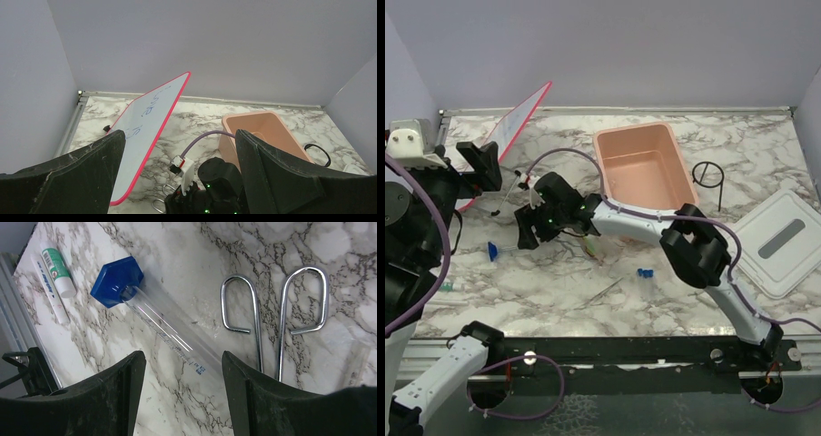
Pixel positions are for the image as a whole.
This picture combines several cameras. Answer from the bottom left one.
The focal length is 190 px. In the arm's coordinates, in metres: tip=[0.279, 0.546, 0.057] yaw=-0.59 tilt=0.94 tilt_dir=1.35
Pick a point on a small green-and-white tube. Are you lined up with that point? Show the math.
Small green-and-white tube: pixel (58, 266)
Spot straight below the gripper: (201, 349)
Offset right in the image ≈ -0.193 m
Offset up in the image ≈ 0.102 m
Image right, in the arm's axes = (cos(yaw), sin(yaw)) = (cos(-0.59), sin(-0.59)) = (0.831, -0.556)
Image up, in the arm's axes = (-sin(yaw), cos(yaw)) = (0.556, 0.831)
Move = offset right × image right + offset up × image up = -0.193 × (0.831, -0.556) + 0.102 × (0.556, 0.831) = (-0.104, 0.192) m
Goal = tip + move = (0.279, 0.546) + (-0.104, 0.192) = (0.175, 0.738) m
Length of the move = √((-0.104)² + 0.192²) = 0.218 m
Lined up (within 0.02 m)? 0.218 ≥ 0.02, so no
